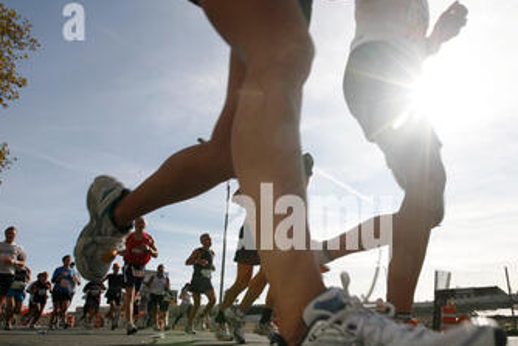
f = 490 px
Say the depth of the black shorts @ 391,115. -> 1.22 m.
